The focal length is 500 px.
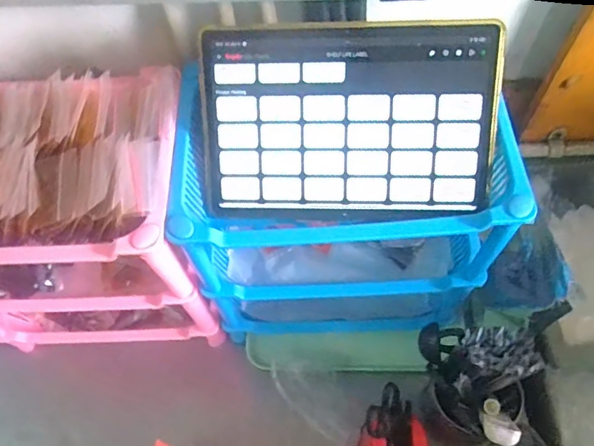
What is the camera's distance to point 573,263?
642 mm

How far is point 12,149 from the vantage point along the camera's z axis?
1.489 ft

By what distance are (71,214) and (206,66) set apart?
174 mm

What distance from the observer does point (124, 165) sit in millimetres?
428

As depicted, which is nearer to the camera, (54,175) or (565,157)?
(54,175)

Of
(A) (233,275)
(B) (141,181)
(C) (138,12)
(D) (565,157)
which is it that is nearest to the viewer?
(B) (141,181)

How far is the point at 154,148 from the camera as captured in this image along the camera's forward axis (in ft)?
1.486

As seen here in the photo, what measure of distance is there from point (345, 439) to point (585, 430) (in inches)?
11.37

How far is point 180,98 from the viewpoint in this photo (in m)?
0.479

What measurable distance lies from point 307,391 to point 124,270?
0.277 m

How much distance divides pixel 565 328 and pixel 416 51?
41.9cm

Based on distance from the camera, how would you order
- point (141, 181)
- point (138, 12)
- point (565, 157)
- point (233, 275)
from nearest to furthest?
1. point (141, 181)
2. point (138, 12)
3. point (233, 275)
4. point (565, 157)

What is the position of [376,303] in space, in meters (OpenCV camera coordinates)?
(0.112, 0.114, 0.698)

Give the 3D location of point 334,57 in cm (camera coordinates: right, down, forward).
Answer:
(3.2, -14.1, 42.4)

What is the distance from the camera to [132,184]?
0.422m

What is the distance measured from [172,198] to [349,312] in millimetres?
364

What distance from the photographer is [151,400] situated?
2.375 feet

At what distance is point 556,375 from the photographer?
61.8cm

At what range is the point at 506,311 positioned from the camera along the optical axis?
1.948ft

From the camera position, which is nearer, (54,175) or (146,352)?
(54,175)

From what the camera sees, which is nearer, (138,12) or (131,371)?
(138,12)

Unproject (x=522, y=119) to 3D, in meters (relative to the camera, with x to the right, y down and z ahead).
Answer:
(0.287, -0.131, 0.629)

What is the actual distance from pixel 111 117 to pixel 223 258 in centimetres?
20.5
